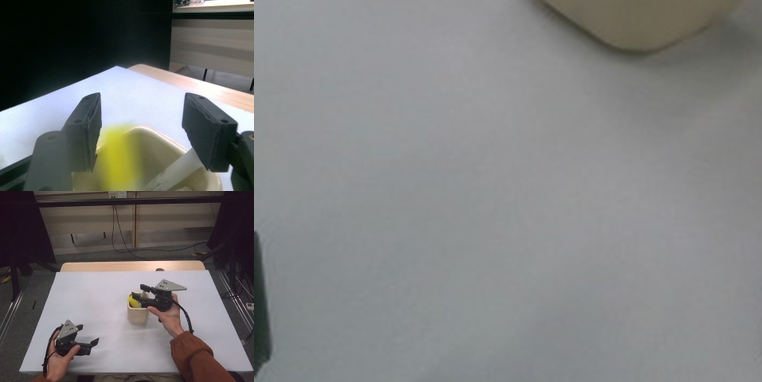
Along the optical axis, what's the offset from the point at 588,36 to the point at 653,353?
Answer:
about -10.1 cm
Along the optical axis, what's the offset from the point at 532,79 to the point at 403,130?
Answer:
about -3.0 cm
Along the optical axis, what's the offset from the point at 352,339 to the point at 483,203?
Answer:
about 3.8 cm
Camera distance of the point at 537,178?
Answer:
about 19.2 cm
